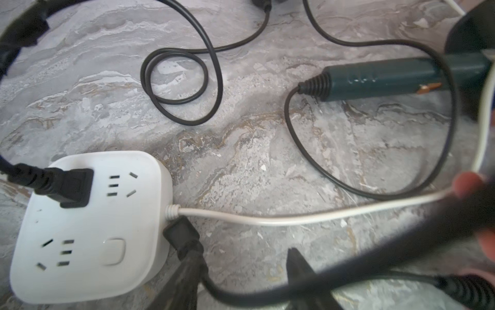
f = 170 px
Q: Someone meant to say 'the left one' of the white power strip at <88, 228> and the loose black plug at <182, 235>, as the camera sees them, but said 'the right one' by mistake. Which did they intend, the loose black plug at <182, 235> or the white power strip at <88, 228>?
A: The white power strip
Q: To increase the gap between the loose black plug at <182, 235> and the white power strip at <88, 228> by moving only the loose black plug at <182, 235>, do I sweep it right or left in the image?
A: Right
